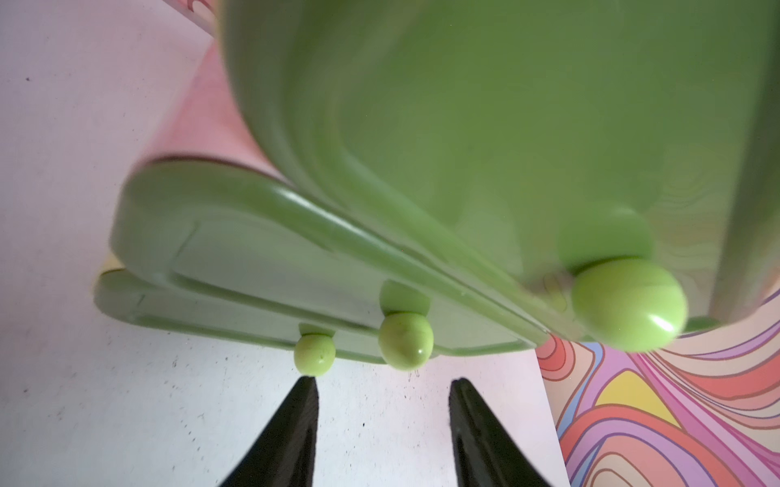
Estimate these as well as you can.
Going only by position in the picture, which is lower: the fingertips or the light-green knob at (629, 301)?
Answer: The fingertips.
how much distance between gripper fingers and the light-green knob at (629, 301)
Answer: 0.074 m.
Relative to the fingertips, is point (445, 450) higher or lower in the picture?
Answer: Lower.
